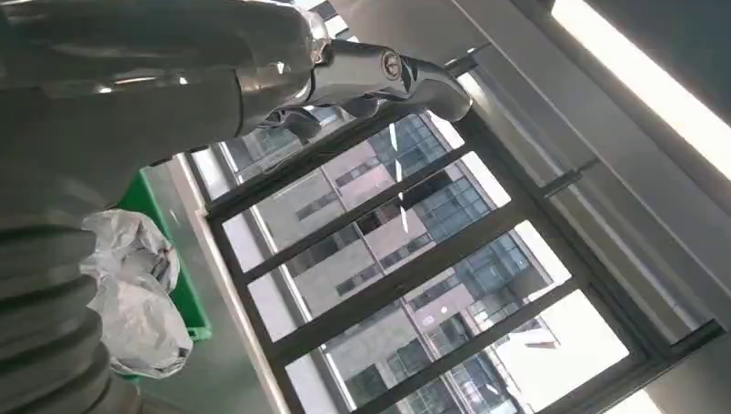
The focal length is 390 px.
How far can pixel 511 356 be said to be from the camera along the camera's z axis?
8.029 ft

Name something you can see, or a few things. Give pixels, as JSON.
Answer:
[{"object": "box", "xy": [190, 309]}]

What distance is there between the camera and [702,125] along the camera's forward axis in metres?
1.607

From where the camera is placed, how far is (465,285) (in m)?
2.659

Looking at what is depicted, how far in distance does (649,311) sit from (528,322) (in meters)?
0.693

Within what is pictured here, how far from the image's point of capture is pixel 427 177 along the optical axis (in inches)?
117.44

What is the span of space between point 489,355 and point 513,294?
42.5 centimetres

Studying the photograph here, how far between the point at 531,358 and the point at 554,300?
392 mm

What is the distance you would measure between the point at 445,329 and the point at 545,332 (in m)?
0.623

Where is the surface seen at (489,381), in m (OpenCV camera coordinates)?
(0.778, 1.096, 2.422)

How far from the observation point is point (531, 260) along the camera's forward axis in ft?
8.587

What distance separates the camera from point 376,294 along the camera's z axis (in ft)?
8.875

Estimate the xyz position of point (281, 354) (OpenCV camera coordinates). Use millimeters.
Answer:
(-570, 998, 2617)

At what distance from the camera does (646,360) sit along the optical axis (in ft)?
7.355

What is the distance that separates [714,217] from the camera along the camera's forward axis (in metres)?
2.074
